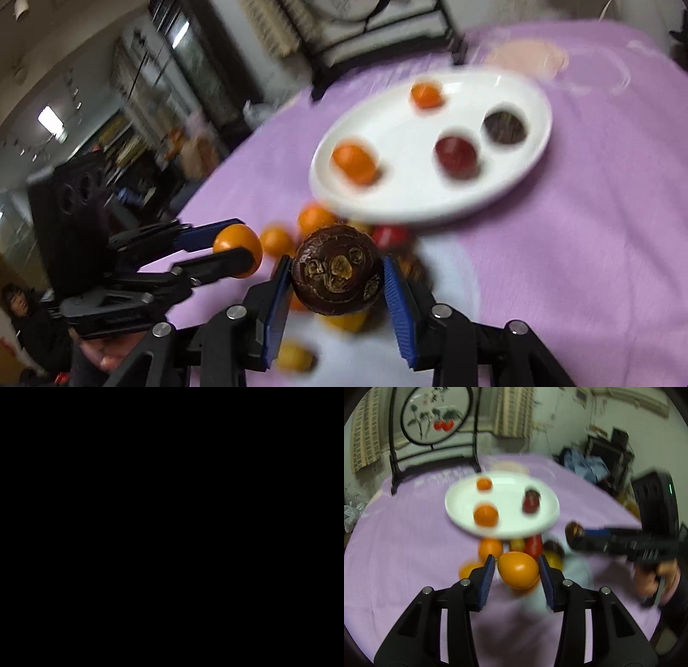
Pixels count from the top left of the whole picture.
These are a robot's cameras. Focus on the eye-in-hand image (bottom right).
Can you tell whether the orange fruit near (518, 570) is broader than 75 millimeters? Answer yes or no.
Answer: No
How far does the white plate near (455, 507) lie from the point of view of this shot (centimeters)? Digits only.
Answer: 26.3
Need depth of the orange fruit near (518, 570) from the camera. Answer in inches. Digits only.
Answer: 3.9
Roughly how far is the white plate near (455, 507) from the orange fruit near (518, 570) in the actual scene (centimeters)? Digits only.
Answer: 22.1
